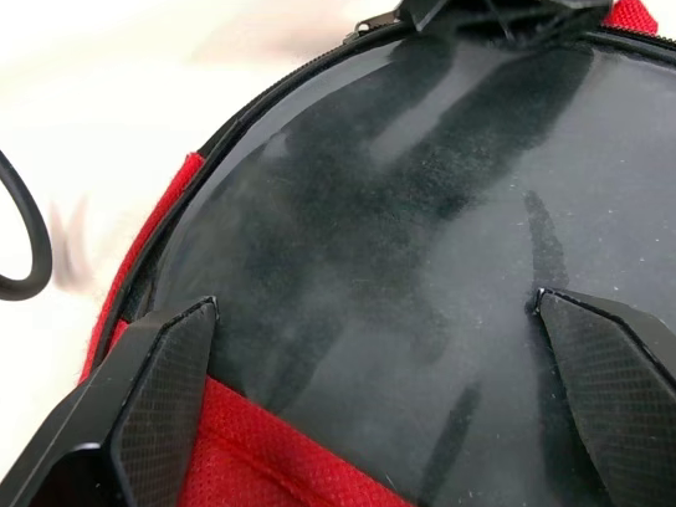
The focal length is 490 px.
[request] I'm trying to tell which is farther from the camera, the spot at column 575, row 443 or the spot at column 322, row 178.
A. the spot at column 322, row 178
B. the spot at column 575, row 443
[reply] A. the spot at column 322, row 178
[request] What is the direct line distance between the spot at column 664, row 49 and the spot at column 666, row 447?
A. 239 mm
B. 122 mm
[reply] B. 122 mm
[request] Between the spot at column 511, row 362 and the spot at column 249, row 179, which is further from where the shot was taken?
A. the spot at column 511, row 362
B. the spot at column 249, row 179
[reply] B. the spot at column 249, row 179
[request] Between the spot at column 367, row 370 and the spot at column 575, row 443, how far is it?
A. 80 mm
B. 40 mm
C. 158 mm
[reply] B. 40 mm
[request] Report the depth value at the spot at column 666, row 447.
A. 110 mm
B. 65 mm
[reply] B. 65 mm
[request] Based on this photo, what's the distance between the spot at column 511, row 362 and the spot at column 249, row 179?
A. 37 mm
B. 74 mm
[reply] B. 74 mm
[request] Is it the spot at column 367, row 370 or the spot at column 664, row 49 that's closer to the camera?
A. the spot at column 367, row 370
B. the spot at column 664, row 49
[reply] A. the spot at column 367, row 370
